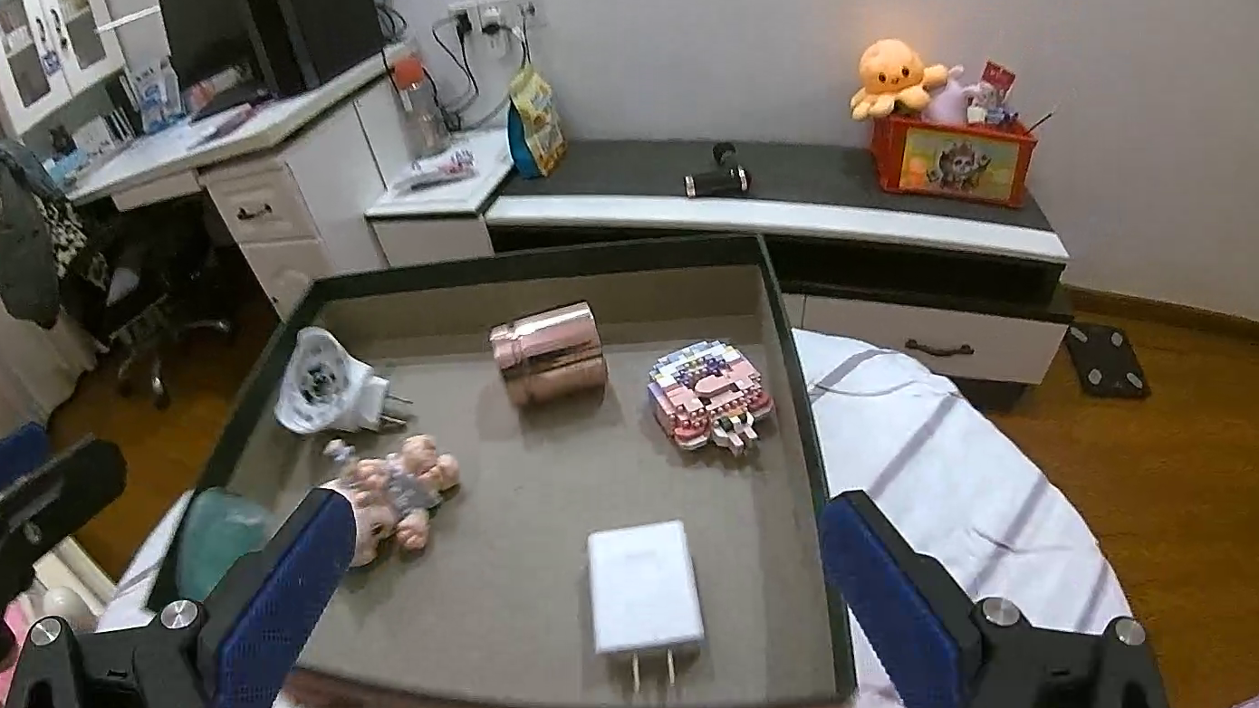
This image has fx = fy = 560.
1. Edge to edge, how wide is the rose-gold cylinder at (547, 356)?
5.1 cm or so.
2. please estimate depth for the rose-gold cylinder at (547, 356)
Approximately 27.1 cm.
